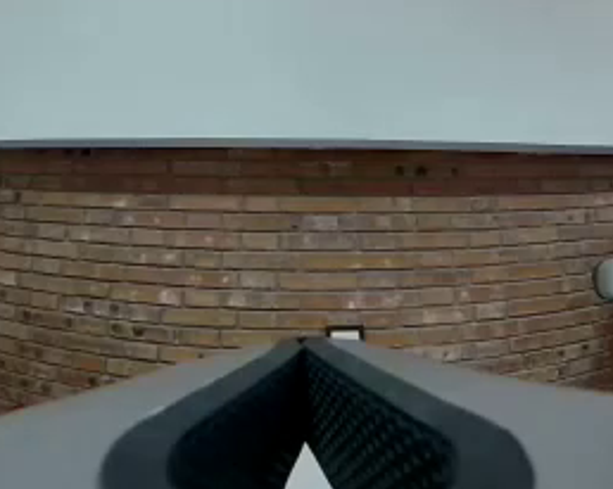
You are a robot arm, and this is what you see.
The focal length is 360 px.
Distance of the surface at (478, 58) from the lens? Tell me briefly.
Estimated at 998 millimetres.
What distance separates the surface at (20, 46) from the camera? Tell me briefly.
965 millimetres, roughly.
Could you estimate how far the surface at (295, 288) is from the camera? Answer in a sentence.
That's 1093 millimetres.
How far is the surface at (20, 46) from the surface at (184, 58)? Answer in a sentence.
They're about 698 millimetres apart.
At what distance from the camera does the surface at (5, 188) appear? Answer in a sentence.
That's 1079 millimetres.
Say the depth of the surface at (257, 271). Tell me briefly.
Looks like 1092 millimetres.
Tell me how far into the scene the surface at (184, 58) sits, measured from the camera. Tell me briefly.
978 millimetres from the camera.
